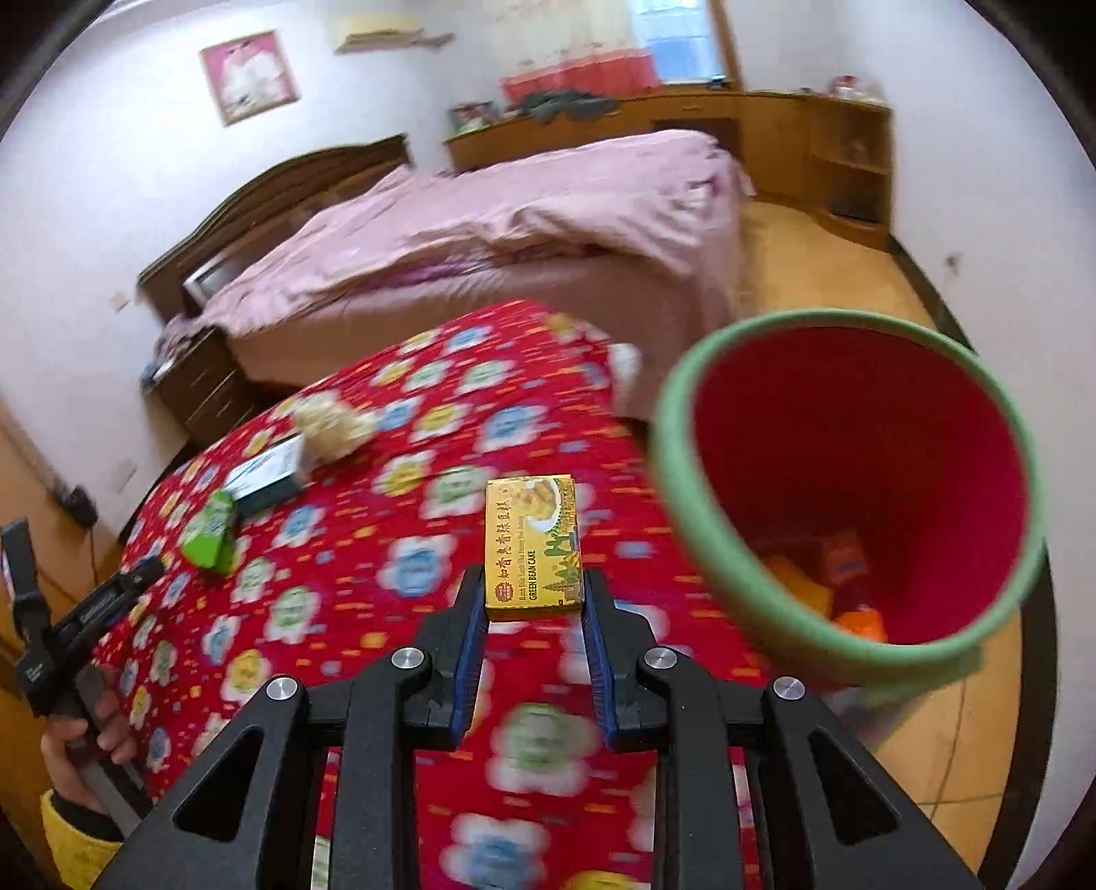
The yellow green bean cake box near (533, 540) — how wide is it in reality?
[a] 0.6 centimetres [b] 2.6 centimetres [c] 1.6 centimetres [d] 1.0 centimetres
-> [b]
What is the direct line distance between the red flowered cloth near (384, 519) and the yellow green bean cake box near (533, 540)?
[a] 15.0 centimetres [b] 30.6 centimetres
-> [a]
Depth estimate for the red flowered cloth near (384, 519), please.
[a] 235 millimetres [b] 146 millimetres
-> [a]
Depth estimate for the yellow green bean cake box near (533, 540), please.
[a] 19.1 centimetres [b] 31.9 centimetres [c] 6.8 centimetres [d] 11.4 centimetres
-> [d]
